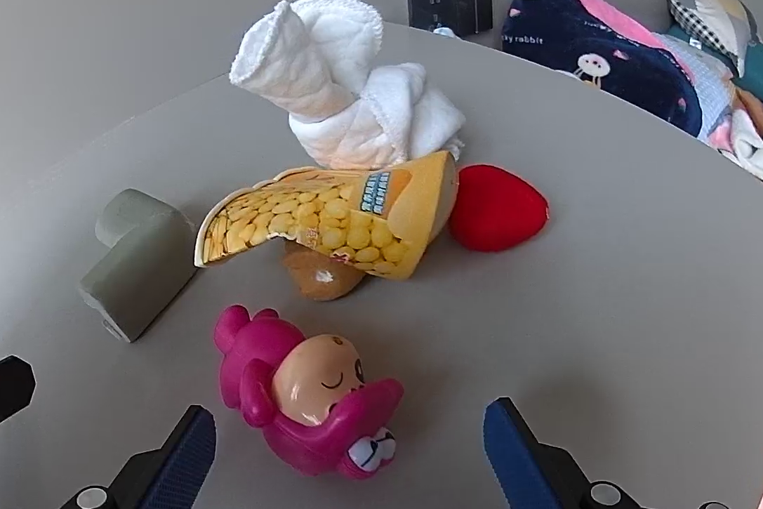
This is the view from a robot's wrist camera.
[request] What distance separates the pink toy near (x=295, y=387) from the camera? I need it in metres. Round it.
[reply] 0.11
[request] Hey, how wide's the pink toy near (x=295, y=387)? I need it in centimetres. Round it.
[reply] 4
